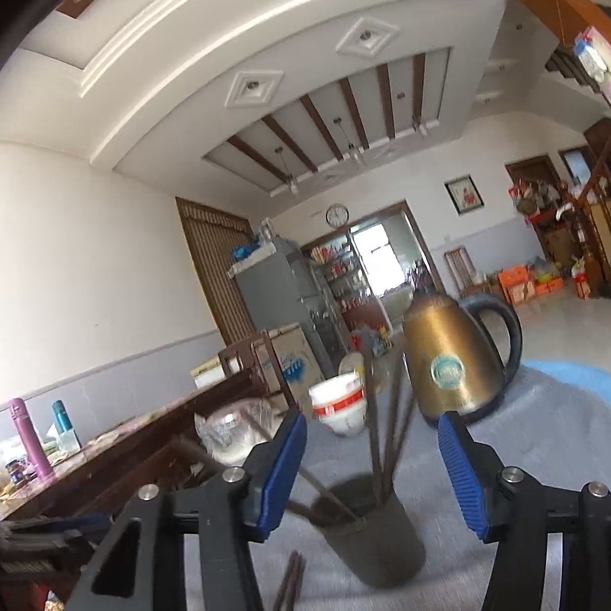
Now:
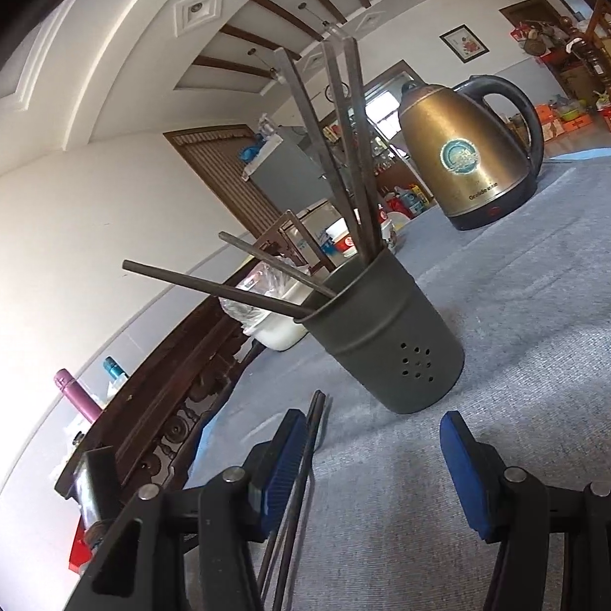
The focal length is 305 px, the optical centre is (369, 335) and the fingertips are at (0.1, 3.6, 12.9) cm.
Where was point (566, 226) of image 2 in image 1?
[522, 454]
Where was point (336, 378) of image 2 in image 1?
[310, 541]
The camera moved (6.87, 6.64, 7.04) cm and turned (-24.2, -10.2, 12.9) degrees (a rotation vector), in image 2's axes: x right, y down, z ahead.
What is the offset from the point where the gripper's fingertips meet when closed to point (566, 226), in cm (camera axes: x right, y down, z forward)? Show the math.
Same point in image 1: (522, 454)
Lens distortion: too large to triangulate
Estimated depth ≈ 23.4 cm
Right of the camera ≈ 18.9 cm
Down from the camera ≈ -10.5 cm
From the fingertips = (right, down, depth) − fingertips = (18.9, -10.5, 23.4) − (0.1, 3.6, 12.9) = (18.8, -14.1, 10.5) cm
If I closed now, would that point be between the fingertips? no
